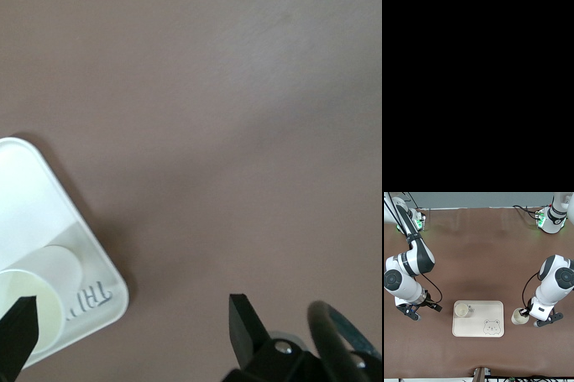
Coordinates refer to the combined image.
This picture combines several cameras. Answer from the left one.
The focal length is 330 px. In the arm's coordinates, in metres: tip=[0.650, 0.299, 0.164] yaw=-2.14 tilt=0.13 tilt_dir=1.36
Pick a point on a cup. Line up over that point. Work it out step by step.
Cup: at (49, 310)
Spot straight below the gripper: (163, 214)
Error right in the image ≈ -0.084 m
Error up in the image ≈ -0.056 m
Image right, in the arm's axes = (cos(yaw), sin(yaw)) = (cos(-2.14), sin(-2.14)) = (-0.539, -0.842)
Image up, in the arm's axes = (-sin(yaw), cos(yaw)) = (0.842, -0.539)
Move = error right × image right + error up × image up = -0.084 × (-0.539, -0.842) + (-0.056) × (0.842, -0.539) = (-0.002, 0.101) m
Target = tip + move = (0.650, 0.299) + (-0.002, 0.101) = (0.648, 0.400) m
Distance to move = √((-0.002)² + 0.101²) = 0.101 m
Lined up already (within 0.02 m)? 0.101 ≥ 0.02, so no
